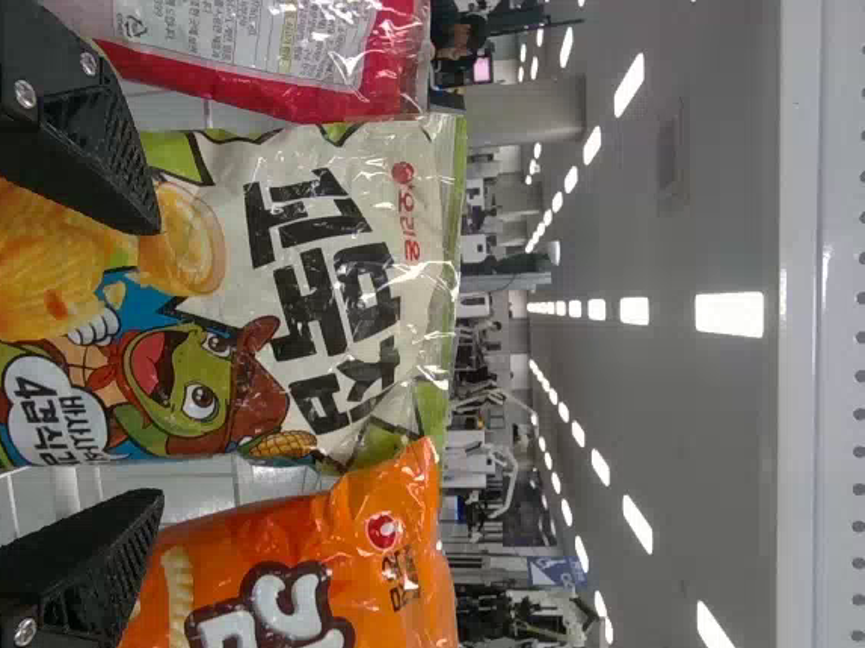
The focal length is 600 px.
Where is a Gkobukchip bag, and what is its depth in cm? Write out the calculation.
Position in the image: (272, 328)
Opposite edges: (177, 134), (191, 455)
Size in the image = √((191 − 177)² + (455 − 134)²) = 321 px
Real size ≈ 13.0 cm
Distance = focal length × real size ÷ size in the image = 600 × 13.0 ÷ 321 = 24.3 cm
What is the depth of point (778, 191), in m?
0.236
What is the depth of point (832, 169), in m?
0.232
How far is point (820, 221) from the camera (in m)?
0.234
